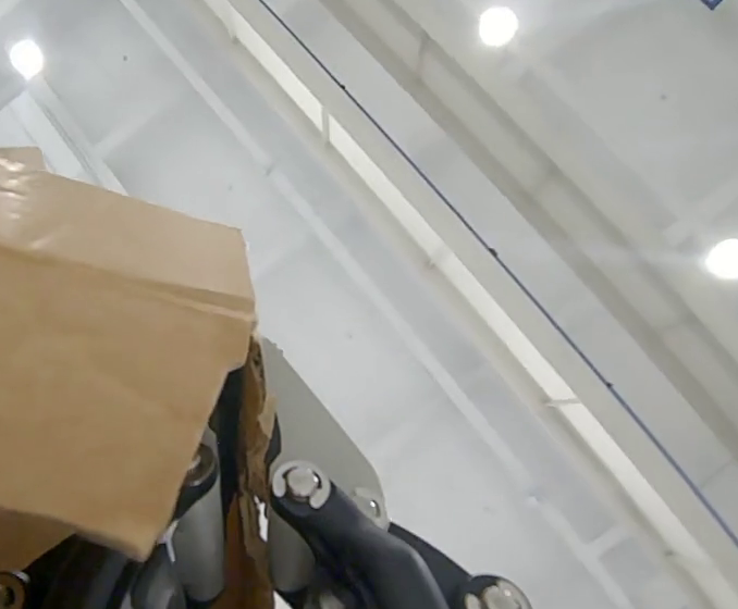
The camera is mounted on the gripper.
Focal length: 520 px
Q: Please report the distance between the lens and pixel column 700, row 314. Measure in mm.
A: Roughly 4489mm.
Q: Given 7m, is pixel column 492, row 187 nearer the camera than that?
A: yes
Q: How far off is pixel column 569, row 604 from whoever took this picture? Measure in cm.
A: About 444.7cm from the camera.
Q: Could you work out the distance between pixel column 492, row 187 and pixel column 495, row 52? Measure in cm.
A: Around 113.9cm, point to point.
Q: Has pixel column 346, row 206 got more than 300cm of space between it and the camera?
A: yes
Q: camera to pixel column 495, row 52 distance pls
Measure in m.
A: Roughly 4.975m from the viewpoint.
